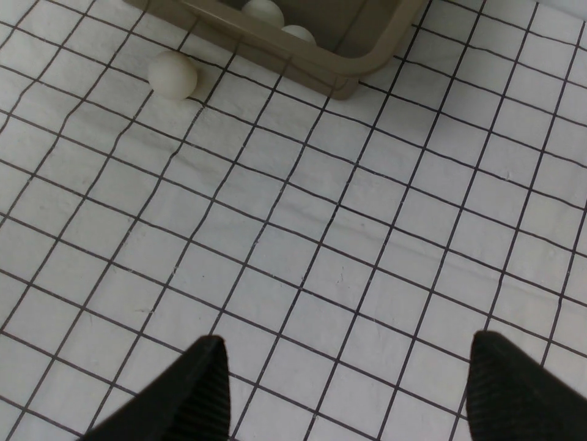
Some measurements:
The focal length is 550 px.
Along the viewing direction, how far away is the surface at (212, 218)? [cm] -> I'd say 45.1 cm.
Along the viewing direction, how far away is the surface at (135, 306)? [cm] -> I'd say 42.7 cm.
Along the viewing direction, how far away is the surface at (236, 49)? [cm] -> I'd say 49.6 cm.
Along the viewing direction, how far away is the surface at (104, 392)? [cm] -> I'd say 40.5 cm.
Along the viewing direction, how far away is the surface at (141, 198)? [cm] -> I'd say 45.8 cm.
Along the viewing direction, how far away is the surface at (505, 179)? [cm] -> I'd say 46.0 cm.
